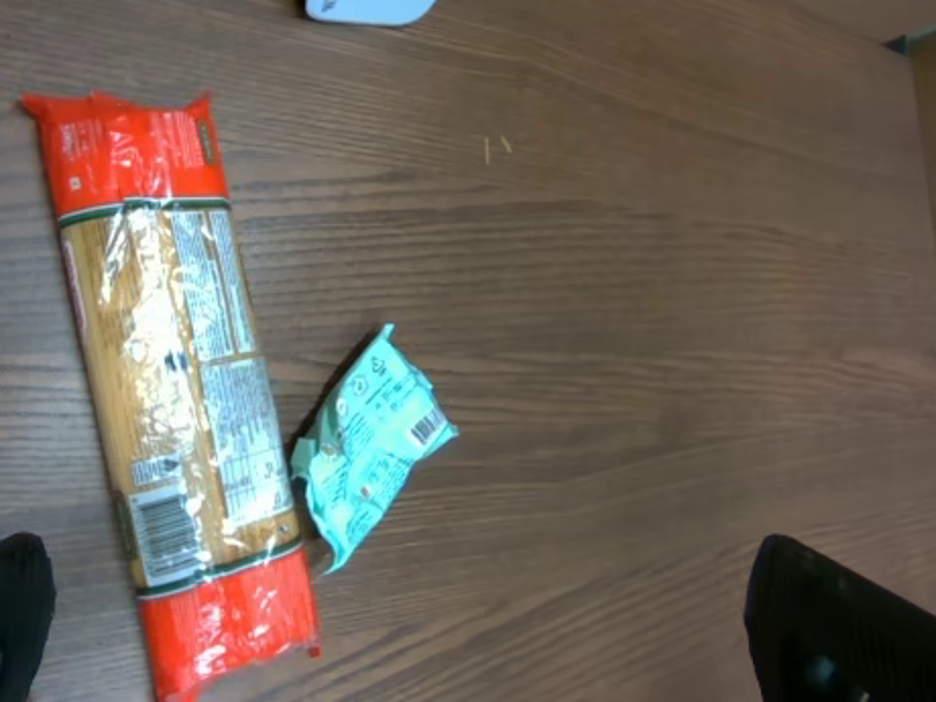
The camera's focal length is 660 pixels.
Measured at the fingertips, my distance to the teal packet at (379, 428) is 11.0 in.
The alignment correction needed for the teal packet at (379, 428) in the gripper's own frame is 0.2 in left and 5.5 in down.
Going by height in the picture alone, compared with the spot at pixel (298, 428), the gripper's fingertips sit lower.
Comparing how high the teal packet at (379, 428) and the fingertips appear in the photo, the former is higher.
